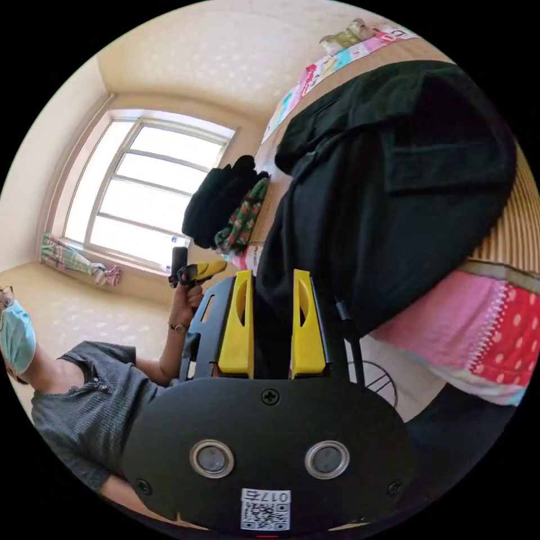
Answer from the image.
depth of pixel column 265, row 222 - 0.42 metres
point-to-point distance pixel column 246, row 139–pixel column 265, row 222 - 1.54 metres
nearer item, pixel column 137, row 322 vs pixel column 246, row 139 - pixel column 137, row 322
